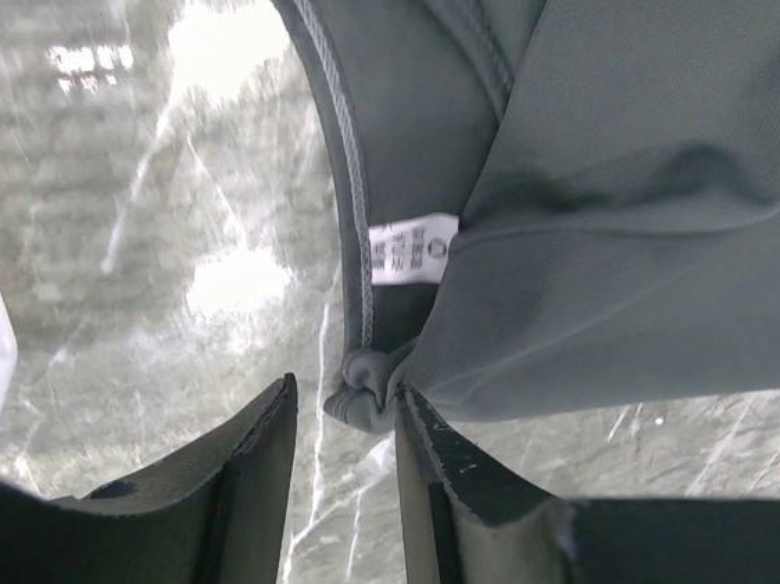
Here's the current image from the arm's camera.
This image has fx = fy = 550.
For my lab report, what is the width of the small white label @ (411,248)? 1.1 inches
